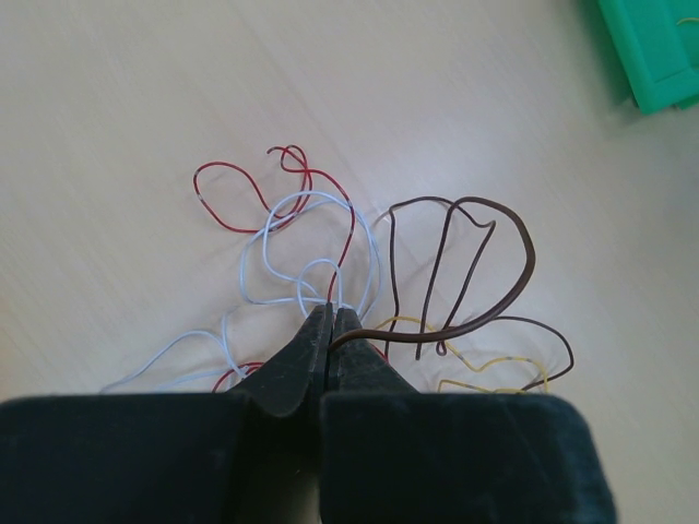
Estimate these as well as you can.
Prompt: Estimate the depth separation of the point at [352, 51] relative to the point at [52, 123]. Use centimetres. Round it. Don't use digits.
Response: three centimetres

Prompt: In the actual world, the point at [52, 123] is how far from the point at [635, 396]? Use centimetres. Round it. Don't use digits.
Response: thirty-seven centimetres

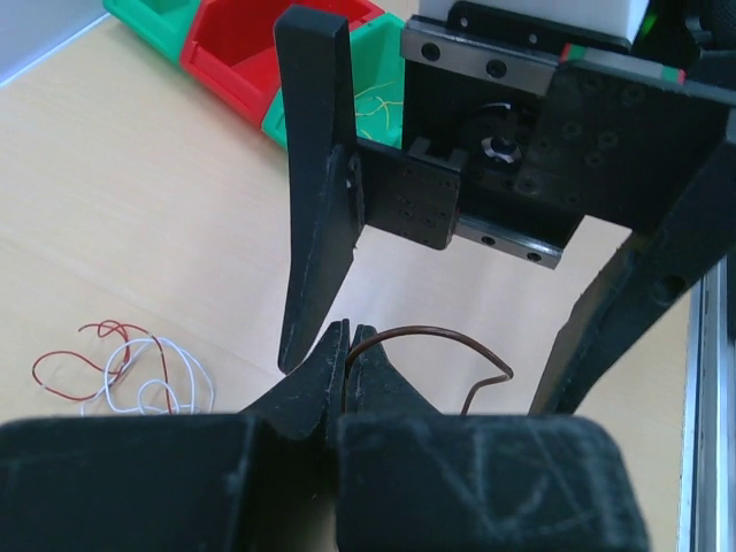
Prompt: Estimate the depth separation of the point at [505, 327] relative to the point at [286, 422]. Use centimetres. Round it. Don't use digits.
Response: thirty-two centimetres

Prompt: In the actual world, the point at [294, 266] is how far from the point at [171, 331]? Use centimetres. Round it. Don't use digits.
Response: twenty-three centimetres

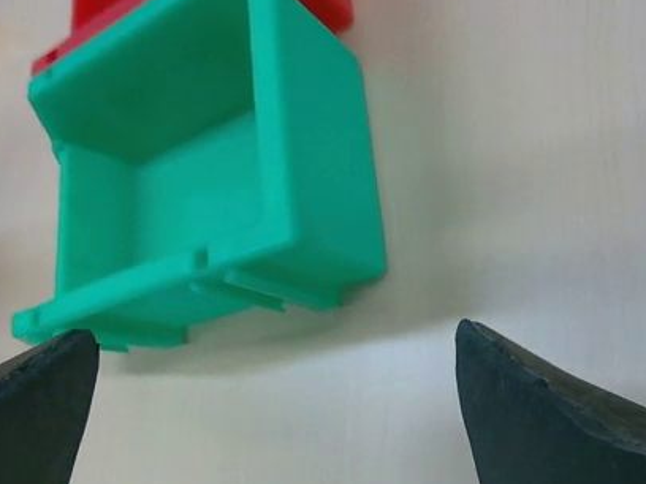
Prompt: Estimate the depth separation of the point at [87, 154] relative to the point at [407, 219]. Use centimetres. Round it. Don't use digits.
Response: eight centimetres

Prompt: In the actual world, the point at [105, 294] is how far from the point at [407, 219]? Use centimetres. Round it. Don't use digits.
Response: twelve centimetres

